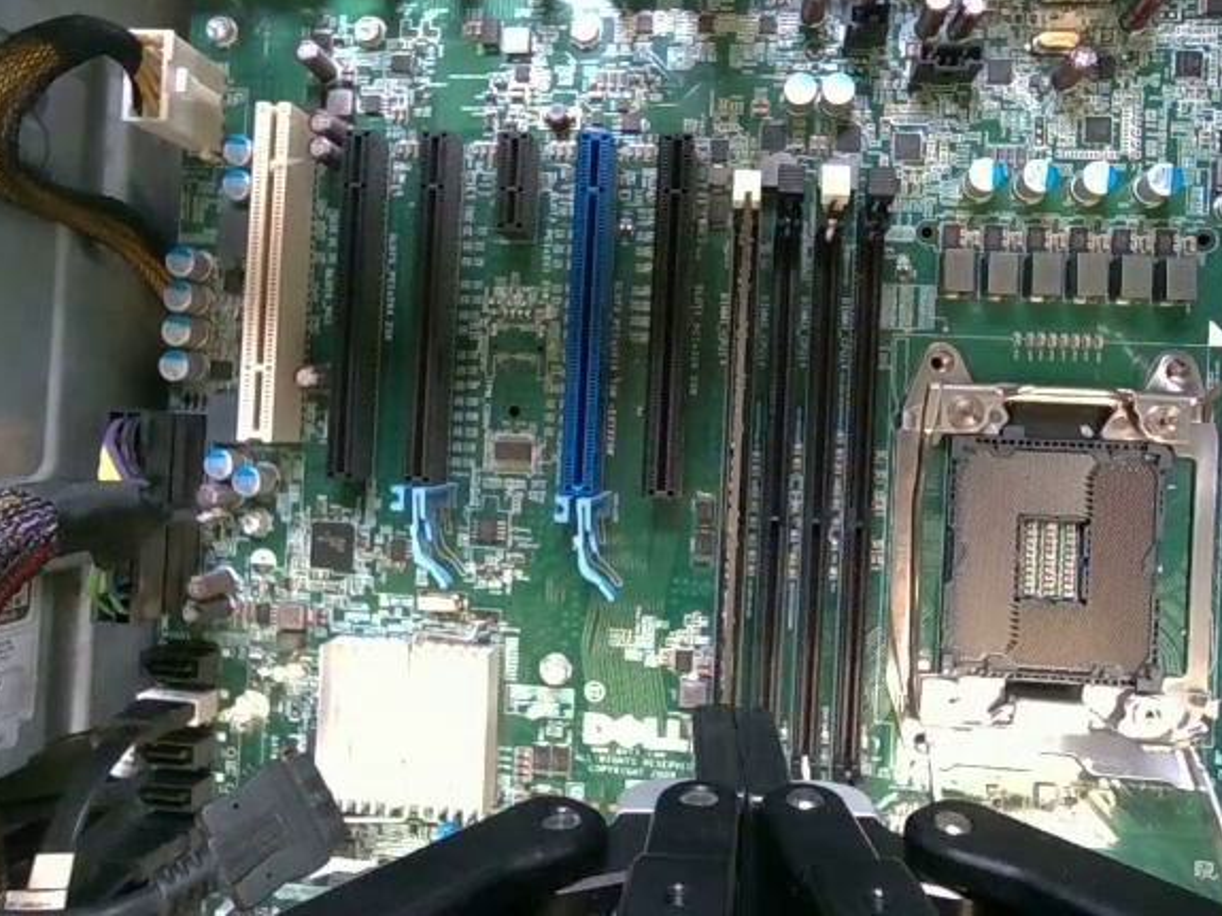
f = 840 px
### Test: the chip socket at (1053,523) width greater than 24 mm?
yes

